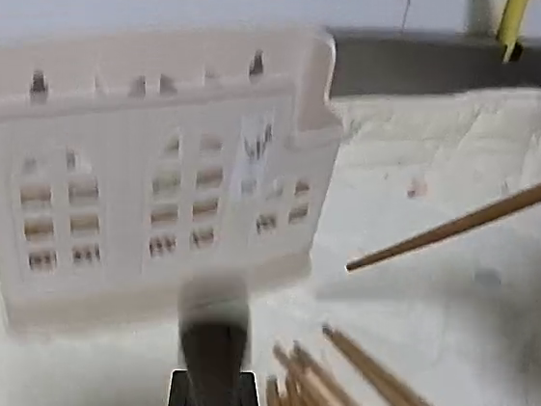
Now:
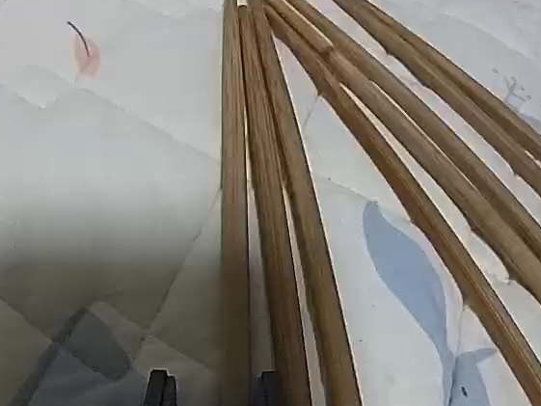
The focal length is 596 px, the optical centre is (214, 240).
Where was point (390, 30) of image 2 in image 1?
[399, 395]
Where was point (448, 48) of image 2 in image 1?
[448, 388]
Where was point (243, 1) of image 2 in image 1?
[282, 388]
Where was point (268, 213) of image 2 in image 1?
out of view
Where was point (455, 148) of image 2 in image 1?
out of view
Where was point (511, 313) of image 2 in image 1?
out of view
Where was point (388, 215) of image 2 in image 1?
out of view
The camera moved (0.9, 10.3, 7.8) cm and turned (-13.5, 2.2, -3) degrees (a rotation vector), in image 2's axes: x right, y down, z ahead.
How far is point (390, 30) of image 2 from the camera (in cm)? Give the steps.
Match in image 1: (399, 395)
Lens distortion: too large to triangulate
Depth ≈ 23.7 cm
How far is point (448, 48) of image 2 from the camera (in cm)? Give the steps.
Match in image 1: (448, 388)
Lens distortion: too large to triangulate
Depth ≈ 24.9 cm
